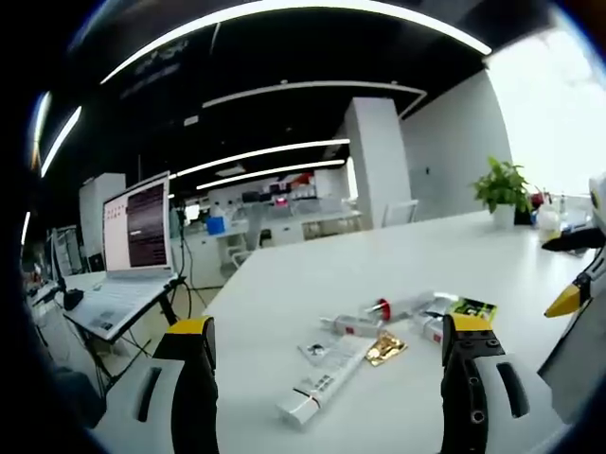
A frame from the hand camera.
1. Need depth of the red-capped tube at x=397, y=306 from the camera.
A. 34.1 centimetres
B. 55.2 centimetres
A.
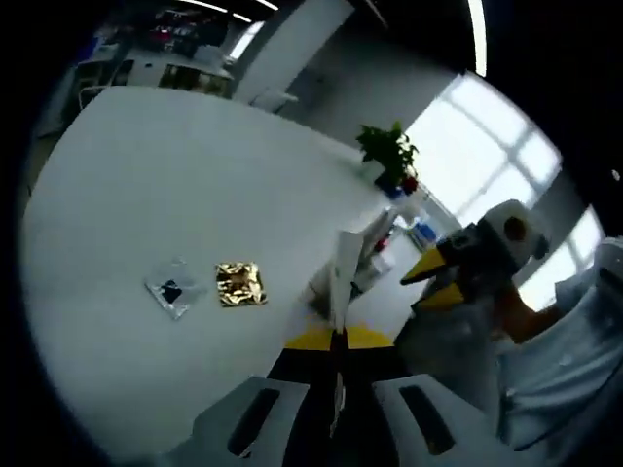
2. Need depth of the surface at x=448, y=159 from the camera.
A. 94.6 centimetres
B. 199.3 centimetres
B.
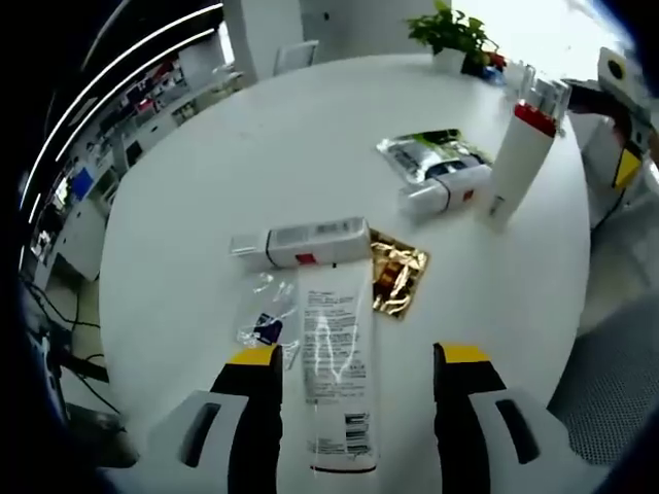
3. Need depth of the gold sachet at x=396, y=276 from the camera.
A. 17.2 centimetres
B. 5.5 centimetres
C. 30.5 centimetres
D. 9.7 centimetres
A.
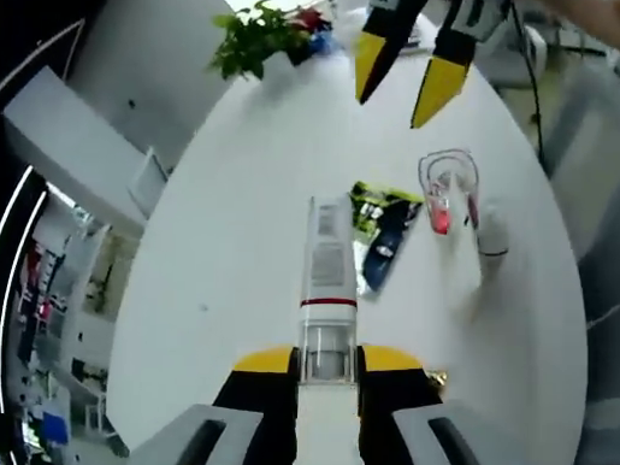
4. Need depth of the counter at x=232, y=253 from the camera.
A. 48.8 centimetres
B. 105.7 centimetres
A.
